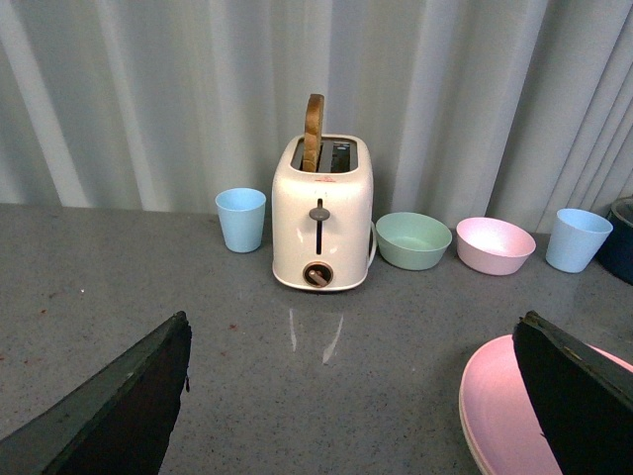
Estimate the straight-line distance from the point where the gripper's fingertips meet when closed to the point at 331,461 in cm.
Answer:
30.5

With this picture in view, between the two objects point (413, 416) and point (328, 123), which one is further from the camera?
point (328, 123)

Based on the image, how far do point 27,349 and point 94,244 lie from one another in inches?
9.18

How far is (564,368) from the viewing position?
0.271ft

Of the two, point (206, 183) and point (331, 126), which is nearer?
point (331, 126)

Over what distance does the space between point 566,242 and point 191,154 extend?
639 millimetres

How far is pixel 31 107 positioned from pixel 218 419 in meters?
0.604

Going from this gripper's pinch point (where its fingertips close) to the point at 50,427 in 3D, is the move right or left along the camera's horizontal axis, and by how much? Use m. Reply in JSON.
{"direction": "left", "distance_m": 0.050}

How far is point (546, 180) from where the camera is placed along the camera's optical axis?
0.662m

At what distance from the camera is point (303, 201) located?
469mm

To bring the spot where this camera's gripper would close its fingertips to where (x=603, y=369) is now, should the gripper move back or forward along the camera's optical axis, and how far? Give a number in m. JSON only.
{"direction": "back", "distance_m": 0.025}

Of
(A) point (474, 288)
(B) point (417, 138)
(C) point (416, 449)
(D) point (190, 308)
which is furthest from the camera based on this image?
(B) point (417, 138)

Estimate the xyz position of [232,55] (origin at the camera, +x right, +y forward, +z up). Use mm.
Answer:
(-125, 590, 281)

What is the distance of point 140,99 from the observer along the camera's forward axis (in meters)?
0.634

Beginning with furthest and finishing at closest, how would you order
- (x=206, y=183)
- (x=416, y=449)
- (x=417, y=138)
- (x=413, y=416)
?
(x=206, y=183), (x=417, y=138), (x=413, y=416), (x=416, y=449)

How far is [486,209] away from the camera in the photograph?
2.371 ft

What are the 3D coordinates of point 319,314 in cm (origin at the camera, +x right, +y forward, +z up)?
(0.5, 52.2, -9.3)

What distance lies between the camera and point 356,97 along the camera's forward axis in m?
0.653

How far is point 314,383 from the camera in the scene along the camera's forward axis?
426 mm

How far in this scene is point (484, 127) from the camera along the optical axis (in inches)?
24.34

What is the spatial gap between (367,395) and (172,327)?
36.4cm

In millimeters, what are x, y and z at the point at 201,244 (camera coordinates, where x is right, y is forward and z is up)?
(-192, 659, -3)

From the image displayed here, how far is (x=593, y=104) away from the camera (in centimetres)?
59.1

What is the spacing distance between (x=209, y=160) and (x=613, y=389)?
0.695 metres

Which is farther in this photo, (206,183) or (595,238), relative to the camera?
(206,183)

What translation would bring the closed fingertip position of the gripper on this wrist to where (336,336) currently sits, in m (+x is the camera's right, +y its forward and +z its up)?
(0.017, 0.386, -0.094)
